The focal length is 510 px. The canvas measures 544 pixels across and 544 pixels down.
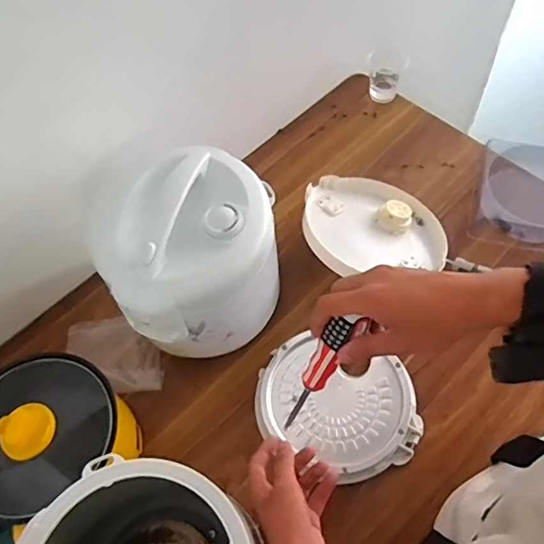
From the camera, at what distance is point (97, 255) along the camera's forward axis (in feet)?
1.78

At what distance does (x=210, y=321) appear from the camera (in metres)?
0.57

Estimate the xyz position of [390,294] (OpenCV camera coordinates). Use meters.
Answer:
(0.094, 0.018, 0.396)

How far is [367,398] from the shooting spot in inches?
24.98

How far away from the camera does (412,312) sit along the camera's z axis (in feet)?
1.28

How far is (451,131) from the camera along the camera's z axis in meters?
0.86

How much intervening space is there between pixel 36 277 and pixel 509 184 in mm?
727

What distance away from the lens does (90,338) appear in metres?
0.69

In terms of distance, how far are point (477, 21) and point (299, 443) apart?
1254 millimetres

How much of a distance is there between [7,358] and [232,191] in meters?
0.42

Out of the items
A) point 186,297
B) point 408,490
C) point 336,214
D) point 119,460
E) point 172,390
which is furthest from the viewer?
point 336,214

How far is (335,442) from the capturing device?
1.989 feet

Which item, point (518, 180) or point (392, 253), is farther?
point (518, 180)

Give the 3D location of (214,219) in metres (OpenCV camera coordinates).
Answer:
(-0.059, -0.055, 0.529)

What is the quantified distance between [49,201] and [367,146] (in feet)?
1.69

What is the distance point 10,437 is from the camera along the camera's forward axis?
1.625 feet

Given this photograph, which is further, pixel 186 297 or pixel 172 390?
pixel 172 390

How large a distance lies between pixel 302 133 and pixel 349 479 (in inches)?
22.93

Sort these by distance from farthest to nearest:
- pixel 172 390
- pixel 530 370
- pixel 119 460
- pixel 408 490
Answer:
pixel 172 390, pixel 408 490, pixel 119 460, pixel 530 370

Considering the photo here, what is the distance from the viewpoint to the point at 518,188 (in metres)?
0.79

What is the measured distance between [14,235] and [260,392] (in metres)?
0.41

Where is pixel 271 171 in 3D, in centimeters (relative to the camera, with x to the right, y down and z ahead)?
(-0.1, -17.0, 86.2)

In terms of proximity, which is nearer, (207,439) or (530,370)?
(530,370)
